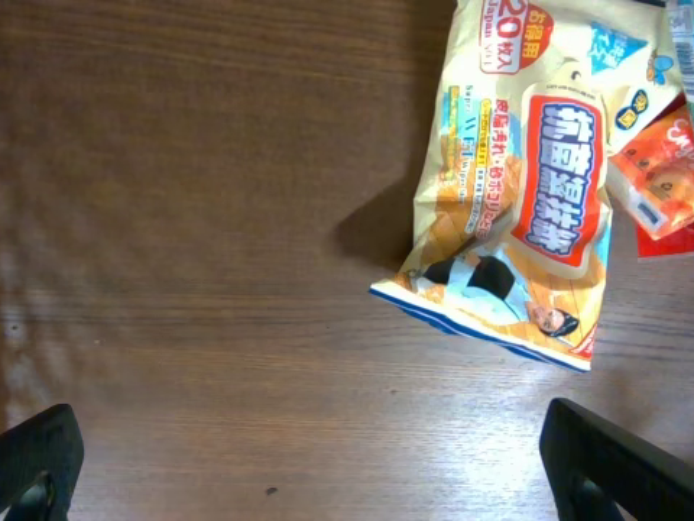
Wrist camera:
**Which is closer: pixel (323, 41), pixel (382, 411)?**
Pixel (323, 41)

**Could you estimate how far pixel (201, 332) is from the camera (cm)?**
30.2 centimeters

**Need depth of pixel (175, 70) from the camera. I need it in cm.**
26.1 centimeters

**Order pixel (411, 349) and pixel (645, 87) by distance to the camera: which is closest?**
Pixel (645, 87)

